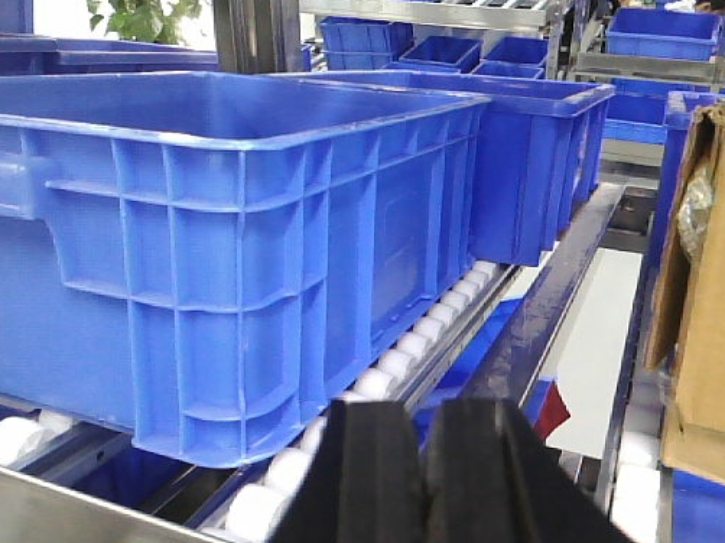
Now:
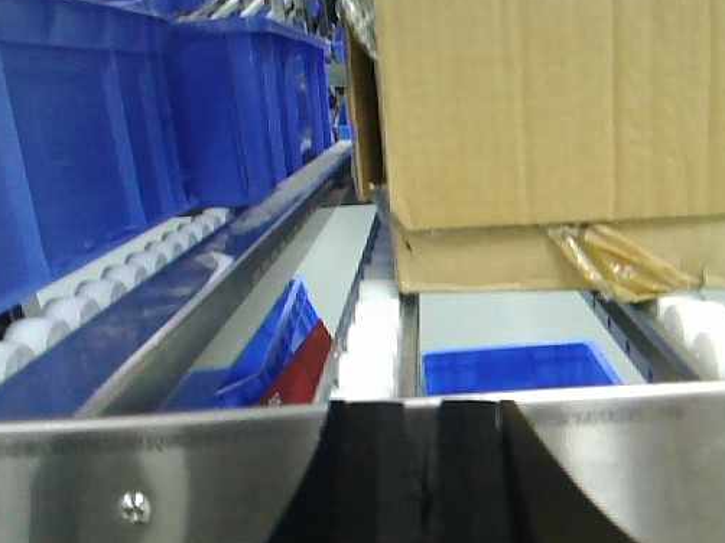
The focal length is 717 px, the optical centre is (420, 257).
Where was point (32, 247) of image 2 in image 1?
[363, 333]
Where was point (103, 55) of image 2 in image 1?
[436, 151]
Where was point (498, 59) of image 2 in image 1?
out of view
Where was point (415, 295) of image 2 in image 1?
[673, 464]
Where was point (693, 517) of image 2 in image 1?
out of view
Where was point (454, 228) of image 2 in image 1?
out of view
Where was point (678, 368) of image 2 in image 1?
out of view
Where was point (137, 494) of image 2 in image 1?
out of view
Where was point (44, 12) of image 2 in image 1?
[408, 133]
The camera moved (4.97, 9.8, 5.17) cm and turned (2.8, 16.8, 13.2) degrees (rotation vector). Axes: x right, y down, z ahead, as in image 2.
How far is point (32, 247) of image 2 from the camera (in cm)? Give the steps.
In image 1: (363, 333)
Lens distortion: small
Without the rotation = (363, 333) rotated by (-2.8, -16.8, -13.2) degrees = (166, 412)
Disparity in y = 412 − 247 = 165 px
Pixels from centre = 412 − 257 = 155 px
Depth = (focal length × move down − pixels from centre × move ahead) ÷ disparity = (717 × 9.8 − 155 × 5.17) ÷ 165 = (7026.6 − 801.35) ÷ 165 = 6225.25 ÷ 165 = 37.7 cm
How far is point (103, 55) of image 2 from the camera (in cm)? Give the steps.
In image 1: (436, 151)
Lens distortion: small
Without the rotation = (436, 151) rotated by (-2.8, -16.8, -13.2) degrees = (201, 207)
Disparity in y = 207 − 55 = 152 px
Pixels from centre = 207 − 257 = -50 px
Depth = (focal length × move down − pixels from centre × move ahead) ÷ disparity = (717 × 9.8 − (-50) × 5.17) ÷ 152 = (7026.6 − (-258.5)) ÷ 152 = 7285.1 ÷ 152 = 47.9 cm
